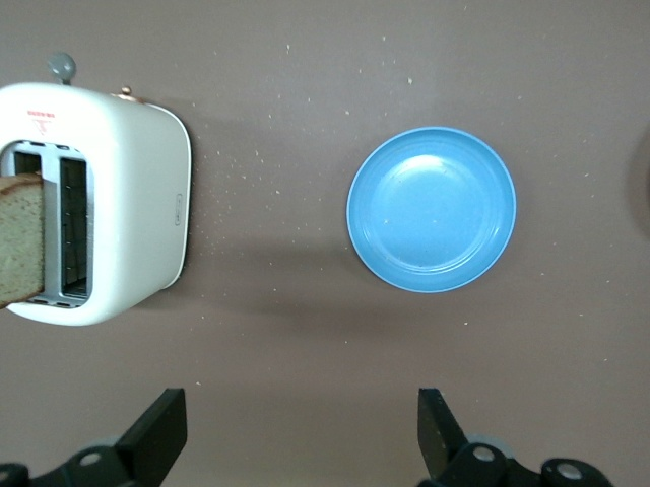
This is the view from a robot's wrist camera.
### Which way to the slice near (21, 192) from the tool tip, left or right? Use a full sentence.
The slice near (21, 192) lies to the gripper's left.

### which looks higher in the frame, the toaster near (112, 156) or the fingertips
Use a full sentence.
In the frame, the toaster near (112, 156) appears higher than the fingertips.

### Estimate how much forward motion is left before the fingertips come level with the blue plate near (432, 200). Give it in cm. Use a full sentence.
The blue plate near (432, 200) lies ahead of the gripper tips, along the gripper axis, by 33 cm.

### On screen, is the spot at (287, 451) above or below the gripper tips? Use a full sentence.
In the 2D image, the spot at (287, 451) is below the gripper tips.

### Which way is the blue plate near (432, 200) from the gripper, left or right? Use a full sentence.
Measured against the claw, the blue plate near (432, 200) lies right.

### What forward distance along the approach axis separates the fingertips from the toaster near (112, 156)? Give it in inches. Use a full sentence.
Moving straight along its axis, the tool tip reaches the level of the toaster near (112, 156) after 7 in.

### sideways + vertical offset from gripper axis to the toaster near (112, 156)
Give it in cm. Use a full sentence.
The sideways and vertical offset from the gripper's axis to the toaster near (112, 156) is 18 cm to the left and 13 cm up.

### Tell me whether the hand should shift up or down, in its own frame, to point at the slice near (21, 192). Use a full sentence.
In the gripper's frame, the vertical direction toward the slice near (21, 192) is up.

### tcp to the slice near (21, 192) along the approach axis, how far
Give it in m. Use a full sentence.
Depth-wise, along the approach, the slice near (21, 192) lies in front of the fingers by 0.17 m.

